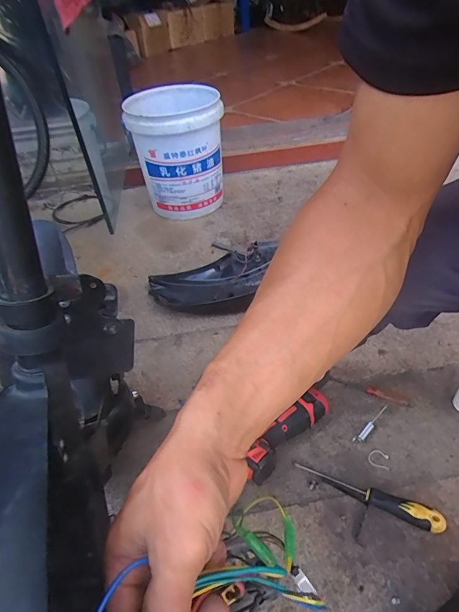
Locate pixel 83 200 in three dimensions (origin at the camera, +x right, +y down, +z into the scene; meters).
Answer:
(-0.515, -0.371, 1.298)

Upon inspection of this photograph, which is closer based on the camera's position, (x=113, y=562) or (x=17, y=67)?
(x=113, y=562)

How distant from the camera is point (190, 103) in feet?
3.782

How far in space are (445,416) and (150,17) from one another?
8.979ft

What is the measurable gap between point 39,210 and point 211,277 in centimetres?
71.5

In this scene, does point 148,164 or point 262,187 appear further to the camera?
point 262,187

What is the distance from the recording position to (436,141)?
0.218 meters

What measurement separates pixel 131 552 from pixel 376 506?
0.489 metres

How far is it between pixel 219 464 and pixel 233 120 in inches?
60.29

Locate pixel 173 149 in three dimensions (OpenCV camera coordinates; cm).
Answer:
(-15.5, -43.7, 102.7)

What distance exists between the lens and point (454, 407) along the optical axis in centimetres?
67.9

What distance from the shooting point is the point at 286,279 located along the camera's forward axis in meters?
0.255

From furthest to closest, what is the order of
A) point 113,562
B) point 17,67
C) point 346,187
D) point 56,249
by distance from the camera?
point 17,67 → point 56,249 → point 346,187 → point 113,562

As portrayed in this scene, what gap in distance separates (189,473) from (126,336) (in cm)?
21.4

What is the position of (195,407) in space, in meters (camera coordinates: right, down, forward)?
(-0.021, 0.062, 0.225)

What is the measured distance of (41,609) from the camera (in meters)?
0.143

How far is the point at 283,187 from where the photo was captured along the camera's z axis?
4.278 ft

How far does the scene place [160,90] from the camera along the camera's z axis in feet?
3.622

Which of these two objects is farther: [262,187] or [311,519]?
[262,187]

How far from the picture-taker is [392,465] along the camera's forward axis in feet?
2.013

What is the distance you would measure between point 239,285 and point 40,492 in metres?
0.784

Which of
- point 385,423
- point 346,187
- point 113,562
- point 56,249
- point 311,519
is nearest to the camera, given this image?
point 113,562

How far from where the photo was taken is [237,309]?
0.892 m
